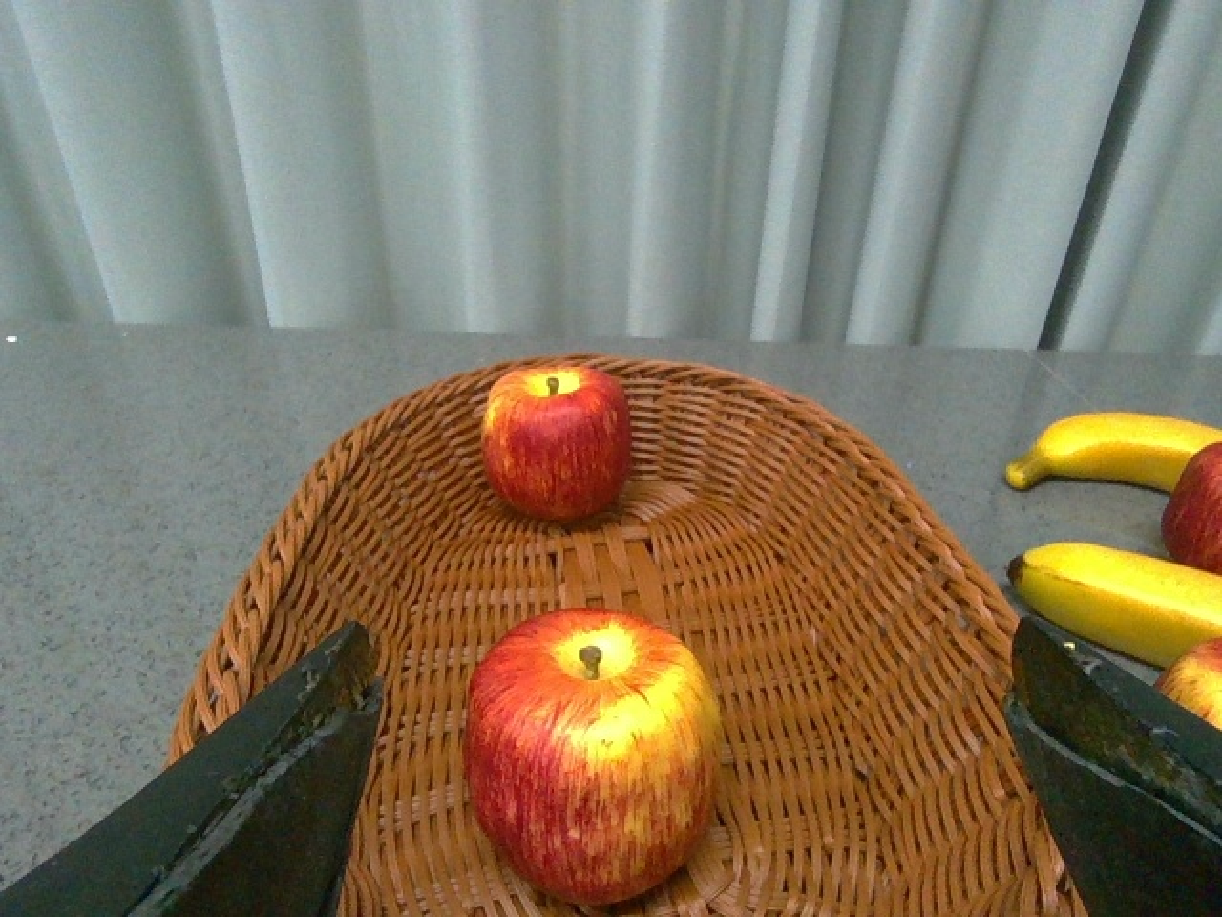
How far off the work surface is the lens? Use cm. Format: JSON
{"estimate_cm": 22.2}
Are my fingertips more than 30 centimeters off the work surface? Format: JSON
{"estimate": false}
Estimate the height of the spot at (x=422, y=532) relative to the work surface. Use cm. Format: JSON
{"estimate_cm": 2.3}
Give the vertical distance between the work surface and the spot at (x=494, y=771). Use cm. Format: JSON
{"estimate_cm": 6.6}
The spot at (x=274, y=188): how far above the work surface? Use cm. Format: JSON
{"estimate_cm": 11.5}
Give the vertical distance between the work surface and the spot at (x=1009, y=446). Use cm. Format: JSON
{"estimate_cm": 0.0}
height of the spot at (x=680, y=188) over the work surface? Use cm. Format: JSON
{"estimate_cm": 11.9}
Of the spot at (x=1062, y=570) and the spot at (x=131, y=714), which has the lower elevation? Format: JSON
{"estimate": "spot at (x=131, y=714)"}
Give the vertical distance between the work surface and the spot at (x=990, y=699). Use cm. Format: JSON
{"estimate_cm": 5.7}
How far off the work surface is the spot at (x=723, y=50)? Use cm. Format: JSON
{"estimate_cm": 21.5}
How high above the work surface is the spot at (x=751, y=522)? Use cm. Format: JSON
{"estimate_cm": 1.8}
